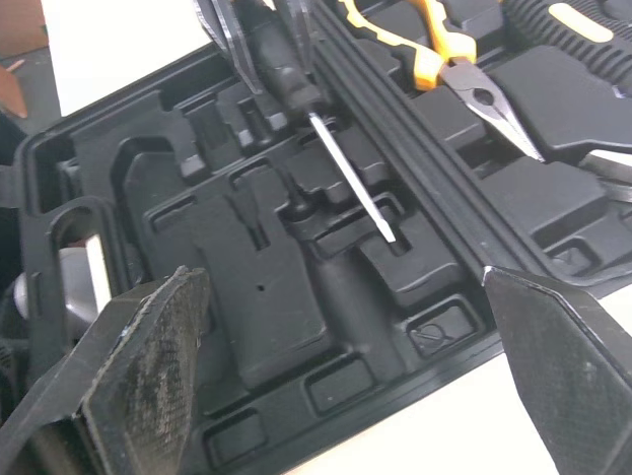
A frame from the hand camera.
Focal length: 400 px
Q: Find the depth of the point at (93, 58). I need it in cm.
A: about 31.1 cm
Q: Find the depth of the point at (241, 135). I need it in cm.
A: about 21.2 cm
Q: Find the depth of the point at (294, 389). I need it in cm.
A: about 15.2 cm
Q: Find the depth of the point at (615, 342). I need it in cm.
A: about 6.1 cm
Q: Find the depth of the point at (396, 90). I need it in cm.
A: about 19.4 cm
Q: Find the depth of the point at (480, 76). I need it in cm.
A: about 19.1 cm
